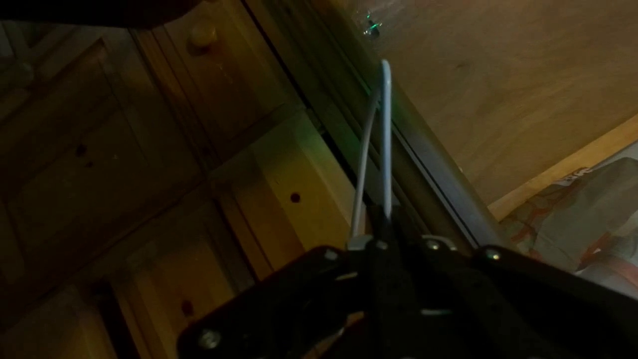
camera range gap the round wooden knob at [202, 35] over the spot at pixel [427, 137]	13.8 cm
depth of the spot at pixel [17, 138]	67.7 cm
the spot at pixel [81, 234] depth from viewpoint	61.4 cm
estimated depth of the spot at pixel [212, 109]	56.5 cm
the spot at pixel [524, 254] camera depth	61.8 cm
camera proximity the spot at pixel [34, 298] vs the spot at pixel [310, 61]	the spot at pixel [310, 61]
